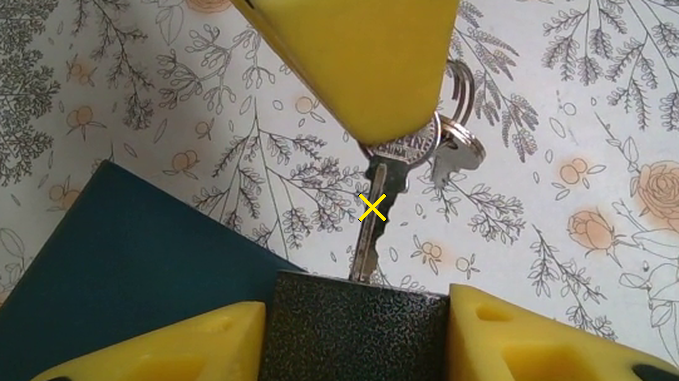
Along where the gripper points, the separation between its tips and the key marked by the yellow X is 1.7 centimeters.
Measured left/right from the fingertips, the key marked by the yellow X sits 0.5 centimeters to the right.
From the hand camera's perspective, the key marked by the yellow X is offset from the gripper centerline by 1.4 centimeters up.
